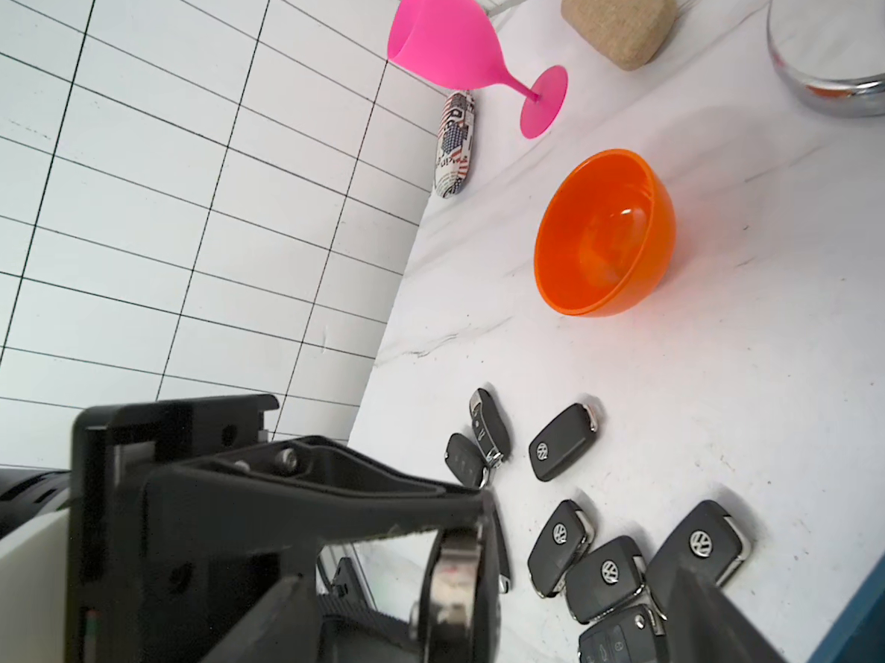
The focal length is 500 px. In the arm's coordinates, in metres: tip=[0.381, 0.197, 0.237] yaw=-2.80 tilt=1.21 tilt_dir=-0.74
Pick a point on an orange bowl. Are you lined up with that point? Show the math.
Orange bowl: at (606, 233)
Spot straight below the gripper: (830, 616)
Error right in the image ≈ -0.100 m
Error up in the image ≈ 0.239 m
Image right, in the arm's axes = (cos(yaw), sin(yaw)) = (cos(-2.80), sin(-2.80)) = (-0.942, -0.335)
Image up, in the arm's axes = (-sin(yaw), cos(yaw)) = (0.335, -0.942)
Move = error right × image right + error up × image up = -0.100 × (-0.942, -0.335) + 0.239 × (0.335, -0.942) = (0.174, -0.192) m
New position = tip + move = (0.381, 0.197) + (0.174, -0.192) = (0.555, 0.005) m
Length of the move = √(0.174² + (-0.192)²) = 0.259 m
Lined up (within 0.02 m)? 0.259 ≥ 0.02, so no
